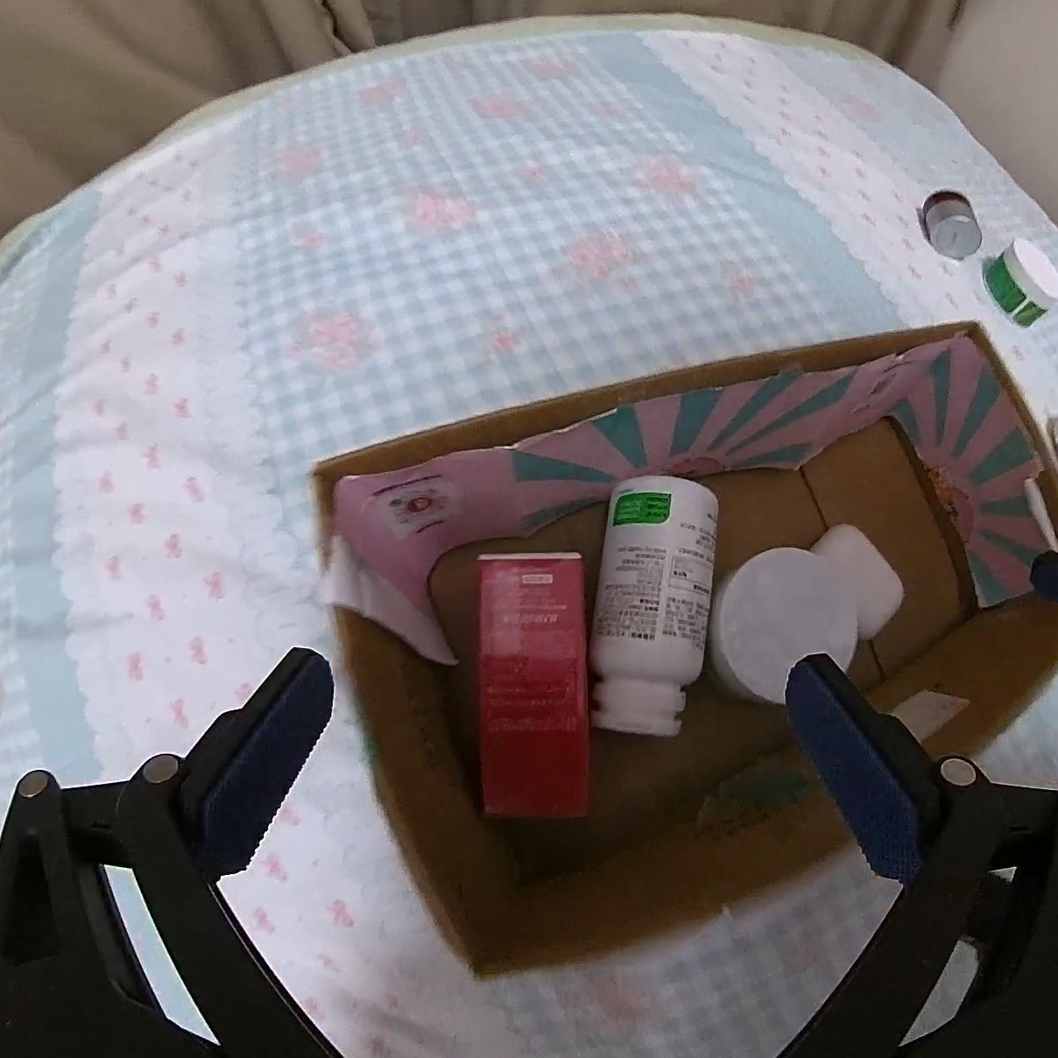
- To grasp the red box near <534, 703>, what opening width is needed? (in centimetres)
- Just about 4.0 centimetres.
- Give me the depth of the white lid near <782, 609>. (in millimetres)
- 211 millimetres, roughly.
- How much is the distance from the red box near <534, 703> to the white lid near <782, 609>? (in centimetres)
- I'd say 10.9 centimetres.
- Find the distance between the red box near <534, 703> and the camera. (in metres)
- I'd say 0.190 metres.
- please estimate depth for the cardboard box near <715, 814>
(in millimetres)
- Looks like 182 millimetres.
